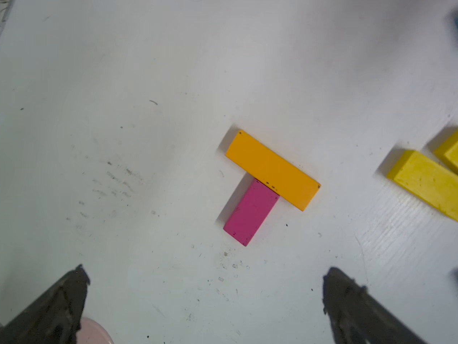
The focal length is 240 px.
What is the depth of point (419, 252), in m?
0.22
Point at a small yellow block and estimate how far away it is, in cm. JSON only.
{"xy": [430, 181], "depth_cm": 20.5}
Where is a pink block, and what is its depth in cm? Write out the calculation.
Position in the image: (260, 198)
Opposite edges: (234, 238), (267, 186)
Apparent span = sqrt((267 - 234)^2 + (238 - 186)^2) = 62 px
Actual span ≈ 5.9 cm
Distance = focal length * actual span / apparent span = 240 * 5.9 / 62 = 22.8 cm
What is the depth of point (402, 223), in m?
0.22
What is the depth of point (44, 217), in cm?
32.3
